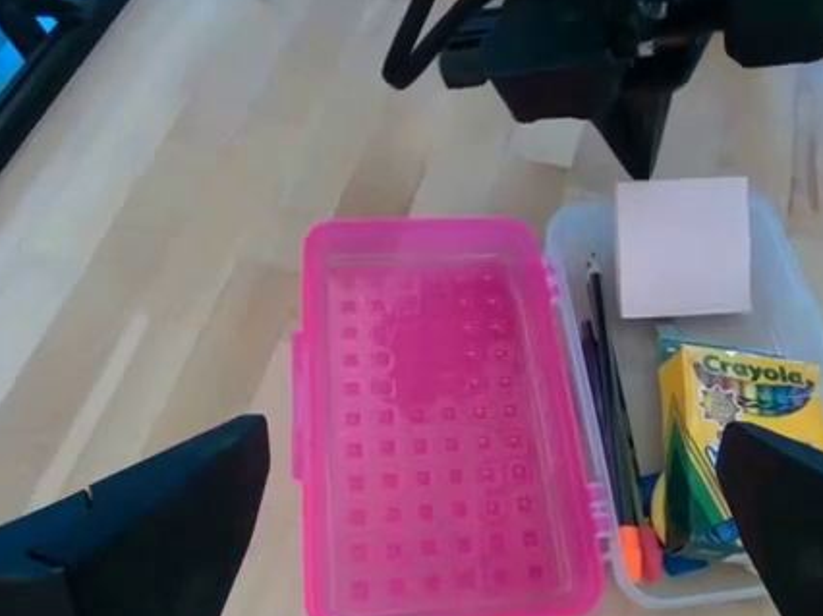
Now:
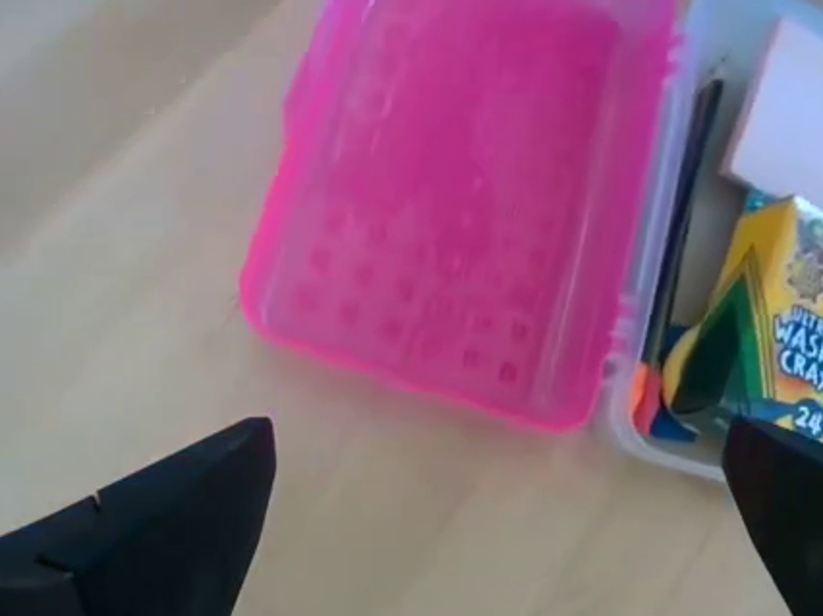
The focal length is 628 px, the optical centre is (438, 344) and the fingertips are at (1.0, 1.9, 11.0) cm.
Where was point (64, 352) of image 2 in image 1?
out of view
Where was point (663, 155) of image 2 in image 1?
[572, 358]
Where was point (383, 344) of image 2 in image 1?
[431, 600]
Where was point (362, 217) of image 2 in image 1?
[376, 502]
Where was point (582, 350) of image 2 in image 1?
[579, 534]
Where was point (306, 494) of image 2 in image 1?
out of view
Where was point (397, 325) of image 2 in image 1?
[435, 579]
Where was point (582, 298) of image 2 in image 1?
[563, 492]
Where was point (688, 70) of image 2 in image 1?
[565, 289]
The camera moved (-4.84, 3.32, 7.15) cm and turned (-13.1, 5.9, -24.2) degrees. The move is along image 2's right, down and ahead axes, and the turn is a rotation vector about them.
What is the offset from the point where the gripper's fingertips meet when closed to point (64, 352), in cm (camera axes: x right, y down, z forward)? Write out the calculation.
In image 1: out of view, so can't triangulate
Estimated depth ≈ 22.3 cm
Right of the camera = (x - centre x) · depth / focal length = (64 - 438) · 22.3 / 628 = -13.3 cm
Down from the camera = (y - centre y) · depth / focal length = (352 - 344) · 22.3 / 628 = 0.3 cm
From the fingertips = (right, down, depth) - fingertips = (-13.3, 0.3, 22.3) - (1.0, 1.9, 11.0) = (-14.3, -1.6, 11.3) cm
Is that point where the fingertips would close? no
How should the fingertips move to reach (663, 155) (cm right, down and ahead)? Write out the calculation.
In image 1: (572, 358)
Lens distortion: small
Corrected for the turn = (572, 358) rotated by (13.1, -5.9, 24.2) degrees = (521, 258)
Shift in x = 521 - 663 = -142 px
Pixels from centre = 521 - 438 = 83 px
Depth = (focal length · move right - pixels from centre · move ahead) / shift = (628 · (-4.84) - 83 · 7.15) / (-142) = (-3039.52 - 593.45) / (-142) = -3632.97 / (-142) = 25.6 cm
Right of the camera ≈ 9.3 cm
Down from the camera ≈ -7.8 cm
From the fingertips = (right, down, depth) - fingertips = (9.3, -7.8, 25.6) - (1.0, 1.9, 11.0) = (8.3, -9.7, 14.6) cm
Is that point where the fingertips would close? no
